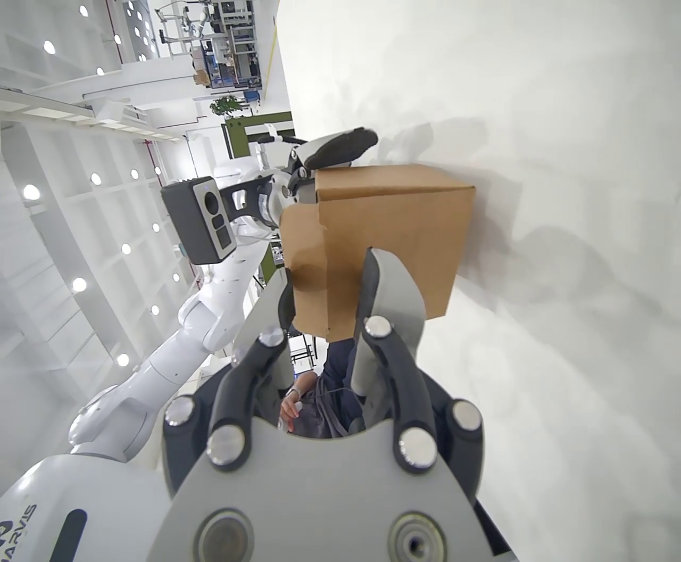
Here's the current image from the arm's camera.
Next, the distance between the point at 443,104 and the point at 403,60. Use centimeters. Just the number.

6

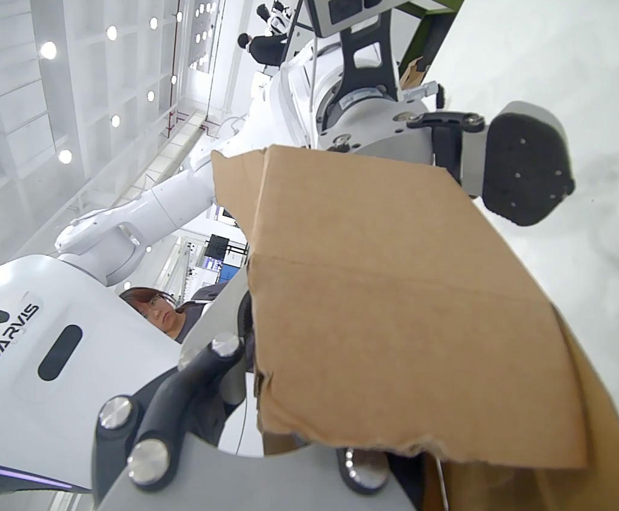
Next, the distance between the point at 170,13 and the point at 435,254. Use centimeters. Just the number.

807

